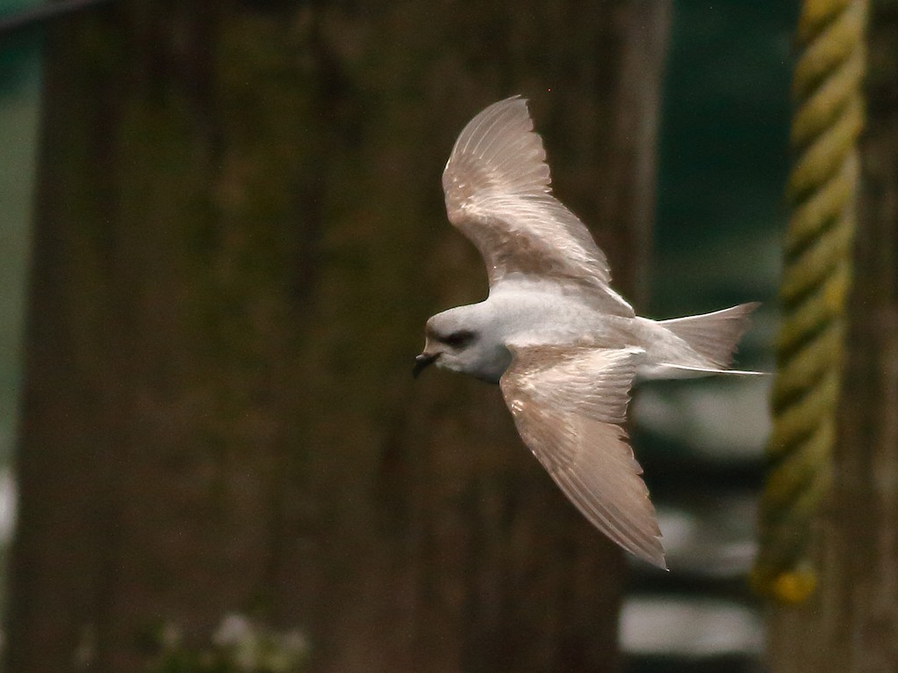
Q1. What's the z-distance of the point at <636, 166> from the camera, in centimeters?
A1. Somewhere near 150.4 cm.

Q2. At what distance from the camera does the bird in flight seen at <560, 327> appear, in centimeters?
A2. I'd say 115.6 cm.

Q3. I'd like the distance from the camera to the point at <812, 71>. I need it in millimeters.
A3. The depth is 1307 mm.

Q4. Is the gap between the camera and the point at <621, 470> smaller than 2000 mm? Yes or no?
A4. Yes.

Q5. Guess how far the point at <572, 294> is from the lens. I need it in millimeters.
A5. Roughly 1188 mm.

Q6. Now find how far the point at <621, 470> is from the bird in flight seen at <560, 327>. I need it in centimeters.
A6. The distance is about 14.3 cm.

